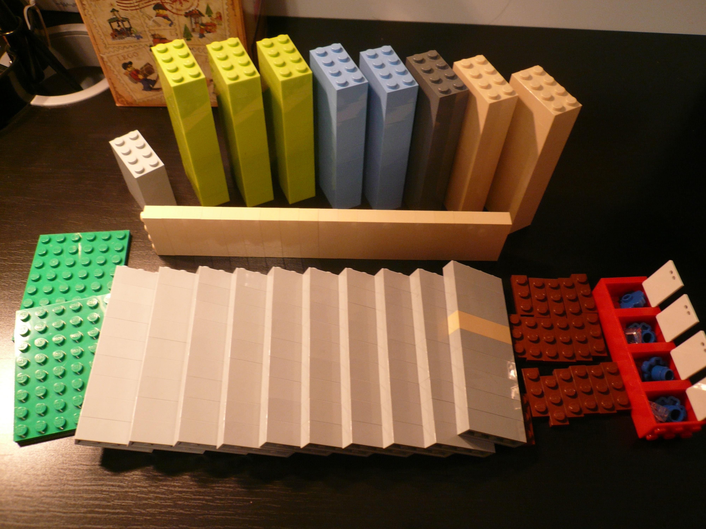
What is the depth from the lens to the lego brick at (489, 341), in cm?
27.2
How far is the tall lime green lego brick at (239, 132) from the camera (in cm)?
30.2
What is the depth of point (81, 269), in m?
0.29
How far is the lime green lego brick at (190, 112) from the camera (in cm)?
30.2
